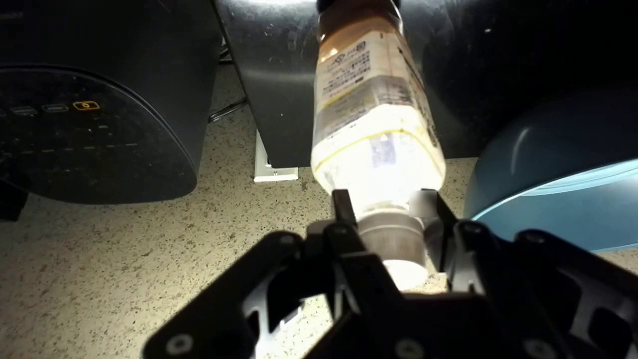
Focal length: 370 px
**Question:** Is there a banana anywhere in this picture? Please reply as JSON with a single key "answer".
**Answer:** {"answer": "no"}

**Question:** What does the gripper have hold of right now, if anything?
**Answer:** It is holding a bottle with a pale label by its capped end.

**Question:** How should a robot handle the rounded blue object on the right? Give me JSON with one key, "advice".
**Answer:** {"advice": "Approach it slowly and grip it gently, since its smooth, curved surface could slip."}

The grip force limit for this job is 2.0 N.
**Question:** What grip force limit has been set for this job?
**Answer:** 2.0 N

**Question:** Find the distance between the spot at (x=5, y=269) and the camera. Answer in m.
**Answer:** 0.527 meters

